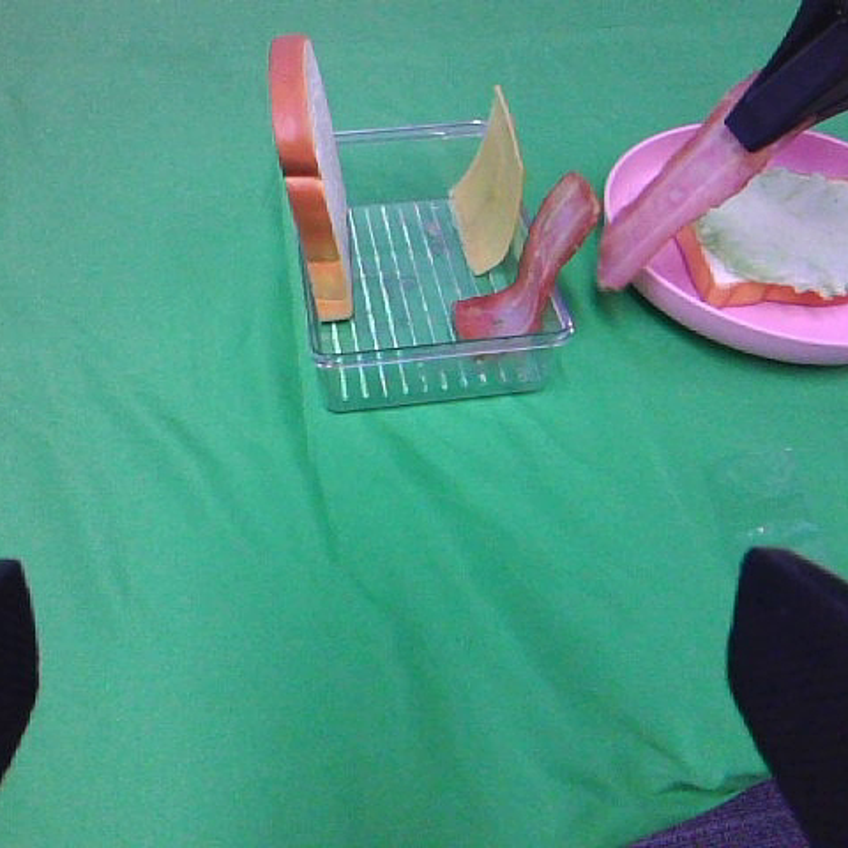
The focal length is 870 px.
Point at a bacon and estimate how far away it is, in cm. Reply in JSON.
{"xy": [712, 166], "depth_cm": 43.8}
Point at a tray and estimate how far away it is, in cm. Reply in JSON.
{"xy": [398, 354], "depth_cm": 43.8}
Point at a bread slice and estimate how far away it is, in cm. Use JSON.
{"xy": [301, 110], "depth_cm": 40.9}
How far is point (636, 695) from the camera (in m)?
0.369
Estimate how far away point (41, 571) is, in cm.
40.2
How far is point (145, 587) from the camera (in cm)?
39.7
